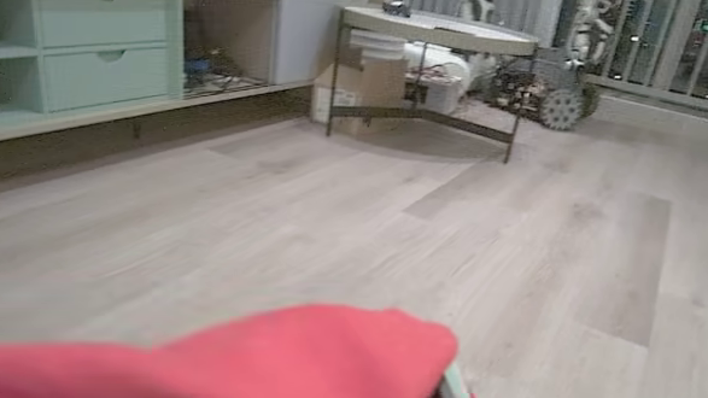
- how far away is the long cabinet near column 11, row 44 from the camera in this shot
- The depth is 5 ft.
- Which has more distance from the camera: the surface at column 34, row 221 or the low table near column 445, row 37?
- Looks like the low table near column 445, row 37.
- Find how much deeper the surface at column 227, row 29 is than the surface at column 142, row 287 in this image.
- Approximately 4 ft.
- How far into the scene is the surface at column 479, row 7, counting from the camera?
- 11 ft or so.
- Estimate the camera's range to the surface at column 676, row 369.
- That's 4 ft.
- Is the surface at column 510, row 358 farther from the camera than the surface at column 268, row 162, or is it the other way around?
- The farther one is the surface at column 268, row 162.
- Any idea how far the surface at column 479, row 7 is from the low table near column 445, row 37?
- Roughly 4 ft in a straight line.
